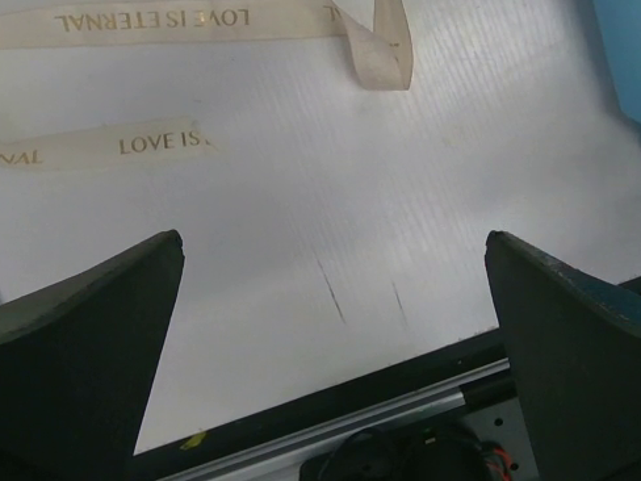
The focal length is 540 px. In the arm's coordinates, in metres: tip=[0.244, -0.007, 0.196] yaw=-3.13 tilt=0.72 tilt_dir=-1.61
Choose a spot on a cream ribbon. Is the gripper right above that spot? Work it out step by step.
Cream ribbon: at (382, 51)
Spot straight below the gripper: (319, 174)
Gap right in the image ≈ 0.039 m
Gap up in the image ≈ 0.077 m
Image right, in the arm's axes = (cos(yaw), sin(yaw)) = (cos(-3.13), sin(-3.13)) = (-1.000, -0.012)
Image up, in the arm's axes = (-sin(yaw), cos(yaw)) = (0.012, -1.000)
Move = gap right · image right + gap up · image up = 0.039 · (-1.000, -0.012) + 0.077 · (0.012, -1.000) = (-0.038, -0.077) m
Goal = tip + move = (0.244, -0.007) + (-0.038, -0.077) = (0.206, -0.084) m
Length of the move = √((-0.038)² + (-0.077)²) = 0.086 m
Lined up (within 0.02 m)? 0.086 ≥ 0.02, so no
